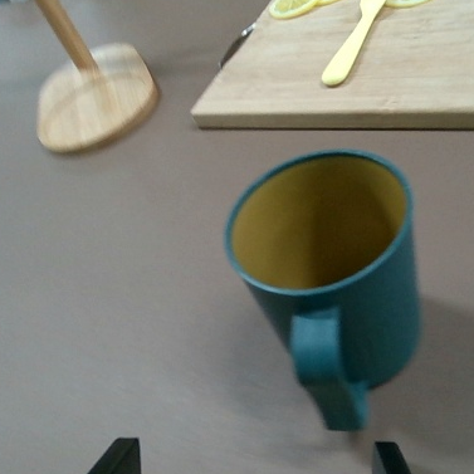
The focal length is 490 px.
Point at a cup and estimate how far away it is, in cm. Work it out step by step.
Location: (317, 234)
Endpoints: (284, 162), (403, 367)
Span in the image = √((403 - 284)² + (367 - 162)²) = 237 px
Physical span ≈ 11.9 cm
Distance from the camera = focal length × physical span / span in the image = 490 × 11.9 / 237 = 24.6 cm
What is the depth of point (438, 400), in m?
0.24
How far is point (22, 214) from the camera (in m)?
0.46
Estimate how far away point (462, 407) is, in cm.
23.9
